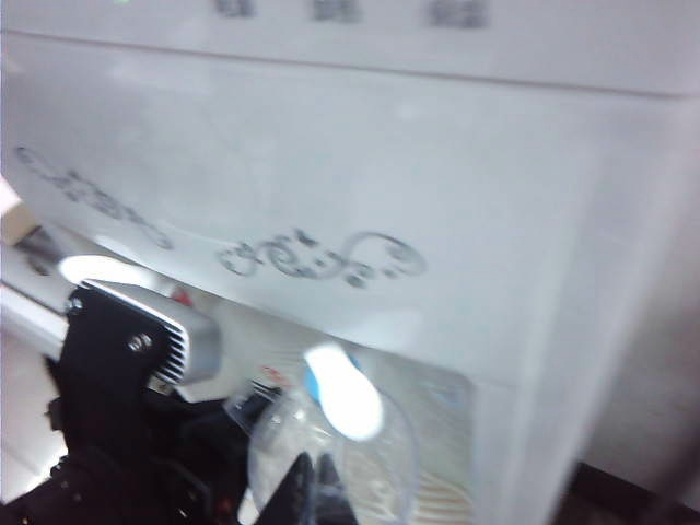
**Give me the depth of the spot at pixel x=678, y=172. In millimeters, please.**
The depth is 91 mm.

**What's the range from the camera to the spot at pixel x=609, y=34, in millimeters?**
Roughly 77 mm from the viewpoint.

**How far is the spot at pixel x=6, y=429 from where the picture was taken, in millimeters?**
I'd estimate 1192 mm.

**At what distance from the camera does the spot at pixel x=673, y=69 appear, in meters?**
Approximately 0.077 m.

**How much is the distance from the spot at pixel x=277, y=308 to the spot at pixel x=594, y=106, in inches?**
Roughly 5.4 in in a straight line.

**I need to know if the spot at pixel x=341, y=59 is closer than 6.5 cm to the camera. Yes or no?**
no

